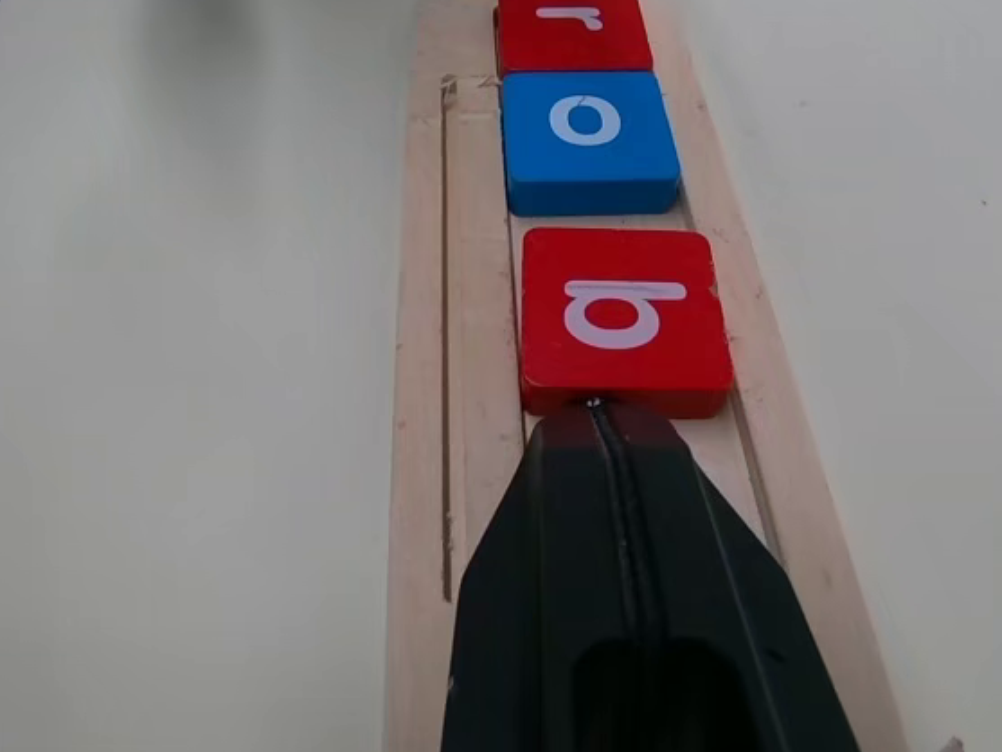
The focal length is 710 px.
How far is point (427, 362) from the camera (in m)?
0.114
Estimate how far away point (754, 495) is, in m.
0.105
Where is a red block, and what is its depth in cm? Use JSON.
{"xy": [623, 321], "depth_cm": 11.2}
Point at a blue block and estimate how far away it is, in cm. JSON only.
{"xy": [590, 150], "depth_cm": 13.3}
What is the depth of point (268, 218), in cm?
13.6
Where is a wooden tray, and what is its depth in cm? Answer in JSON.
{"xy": [463, 429], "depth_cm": 10.7}
